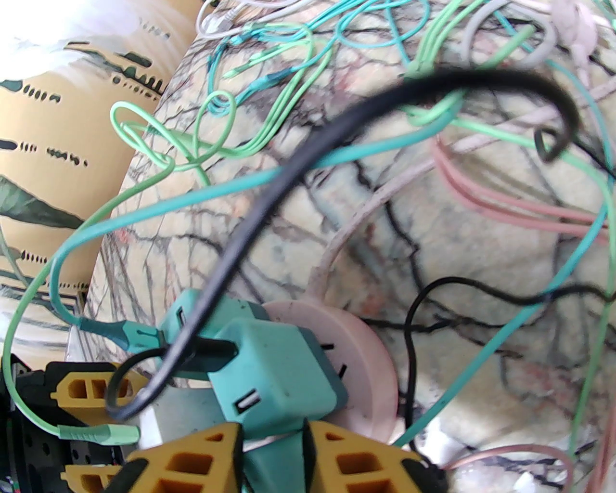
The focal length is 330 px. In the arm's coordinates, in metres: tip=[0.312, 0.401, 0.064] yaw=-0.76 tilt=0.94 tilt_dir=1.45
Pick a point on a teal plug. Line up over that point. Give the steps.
Teal plug: at (272, 460)
Where the gripper would land: (284, 410)
Offset right in the image ~ -0.005 m
Offset up in the image ~ -0.018 m
Image right, in the arm's axes = (cos(yaw), sin(yaw)) = (cos(-0.76), sin(-0.76)) = (0.725, -0.689)
Image up, in the arm's axes = (-sin(yaw), cos(yaw)) = (0.689, 0.725)
Move = offset right * image right + offset up * image up = -0.005 * (0.725, -0.689) + (-0.018) * (0.689, 0.725) = (-0.016, -0.010) m
New position = tip + move = (0.312, 0.401) + (-0.016, -0.010) = (0.296, 0.391) m
Distance to move = sqrt((-0.016)**2 + (-0.010)**2) = 0.019 m
Lined up before moving (within 0.02 m)? 0.019 < 0.02, so yes
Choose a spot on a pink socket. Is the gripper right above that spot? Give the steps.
Pink socket: at (370, 366)
Where the gripper would land: (284, 410)
Offset right in the image ~ 0.009 m
Offset up in the image ~ 0.009 m
Image right, in the arm's axes = (cos(yaw), sin(yaw)) = (cos(-0.76), sin(-0.76)) = (0.725, -0.689)
Image up, in the arm's axes = (-sin(yaw), cos(yaw)) = (0.689, 0.725)
Move = offset right * image right + offset up * image up = 0.009 * (0.725, -0.689) + 0.009 * (0.689, 0.725) = (0.013, 0.000) m
New position = tip + move = (0.312, 0.401) + (0.013, 0.000) = (0.325, 0.401) m
Distance to move = sqrt(0.013**2 + 0.000**2) = 0.013 m
Lined up (within 0.02 m)? 0.013 < 0.02, so yes
